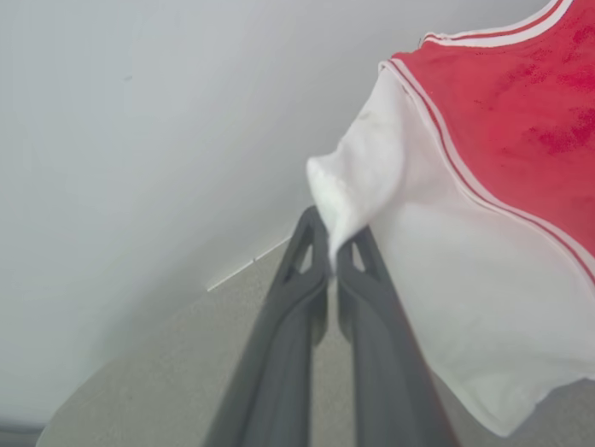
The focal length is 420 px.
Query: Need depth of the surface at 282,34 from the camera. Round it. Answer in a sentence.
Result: The surface at 282,34 sits about 44 cm away.
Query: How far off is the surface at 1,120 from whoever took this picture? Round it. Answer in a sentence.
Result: I'd say 43 cm.
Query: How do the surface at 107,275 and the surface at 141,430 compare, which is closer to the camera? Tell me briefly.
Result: The surface at 141,430, it seems.
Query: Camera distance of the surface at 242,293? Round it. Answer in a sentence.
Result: That's 42 cm.
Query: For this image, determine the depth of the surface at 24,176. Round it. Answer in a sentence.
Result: I'd say 48 cm.
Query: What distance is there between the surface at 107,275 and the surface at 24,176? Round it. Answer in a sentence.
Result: My estimate is 19 cm.
